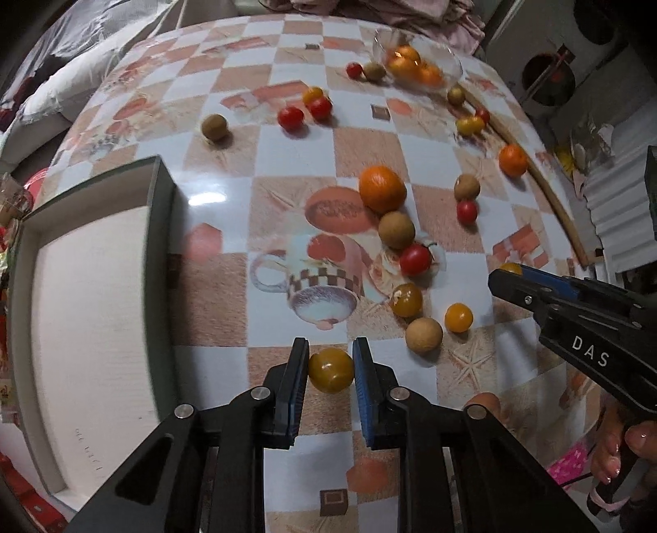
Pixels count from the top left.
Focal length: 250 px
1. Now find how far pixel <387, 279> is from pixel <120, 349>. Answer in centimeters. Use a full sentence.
The actual distance between pixel <120, 349> and pixel <387, 279> is close to 20.2 cm.
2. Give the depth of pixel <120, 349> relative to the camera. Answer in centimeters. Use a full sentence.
The camera depth at pixel <120, 349> is 12.8 cm.
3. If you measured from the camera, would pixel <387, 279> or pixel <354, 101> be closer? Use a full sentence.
Between pixel <354, 101> and pixel <387, 279>, the nearer to the camera turns out to be pixel <387, 279>.
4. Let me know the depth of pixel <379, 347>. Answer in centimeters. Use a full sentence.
From the lens, pixel <379, 347> is about 16.5 cm away.
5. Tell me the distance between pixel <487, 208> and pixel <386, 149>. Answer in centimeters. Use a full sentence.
Between pixel <487, 208> and pixel <386, 149>, the distance is 11.6 cm.
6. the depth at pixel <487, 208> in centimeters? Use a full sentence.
The z-distance from the camera to pixel <487, 208> is 21.1 cm.
